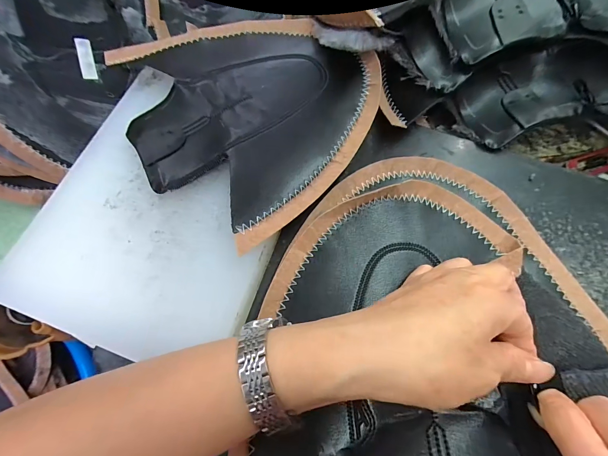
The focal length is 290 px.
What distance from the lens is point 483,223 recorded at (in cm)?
22.2

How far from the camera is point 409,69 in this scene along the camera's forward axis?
0.929 feet

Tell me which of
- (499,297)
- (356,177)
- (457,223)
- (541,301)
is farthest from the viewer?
(356,177)

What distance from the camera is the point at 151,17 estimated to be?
383 millimetres

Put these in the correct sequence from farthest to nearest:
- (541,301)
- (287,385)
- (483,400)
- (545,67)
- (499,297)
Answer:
(545,67), (541,301), (483,400), (499,297), (287,385)

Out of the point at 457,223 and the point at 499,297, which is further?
the point at 457,223

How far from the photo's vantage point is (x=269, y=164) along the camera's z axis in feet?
0.88

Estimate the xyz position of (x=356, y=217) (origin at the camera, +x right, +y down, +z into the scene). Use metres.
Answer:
(0.040, -0.008, 0.226)

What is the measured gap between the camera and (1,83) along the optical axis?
267mm

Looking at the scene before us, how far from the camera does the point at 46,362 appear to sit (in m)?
0.44

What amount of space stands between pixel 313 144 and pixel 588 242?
244mm

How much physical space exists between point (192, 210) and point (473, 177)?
0.762 feet

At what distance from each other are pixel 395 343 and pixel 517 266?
131mm

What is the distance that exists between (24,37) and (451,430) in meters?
0.50

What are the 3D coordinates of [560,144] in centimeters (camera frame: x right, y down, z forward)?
(26.2, -8.5, 30.1)

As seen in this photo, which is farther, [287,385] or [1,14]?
[1,14]

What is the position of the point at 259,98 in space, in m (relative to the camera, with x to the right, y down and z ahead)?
(-0.040, -0.117, 0.264)

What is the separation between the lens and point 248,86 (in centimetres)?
26.8

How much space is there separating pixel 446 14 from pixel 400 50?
46mm

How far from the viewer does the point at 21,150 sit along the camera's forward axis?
26.4 centimetres

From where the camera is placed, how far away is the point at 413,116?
0.27m

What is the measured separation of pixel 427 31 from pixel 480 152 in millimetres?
124

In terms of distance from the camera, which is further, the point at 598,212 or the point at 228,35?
the point at 228,35
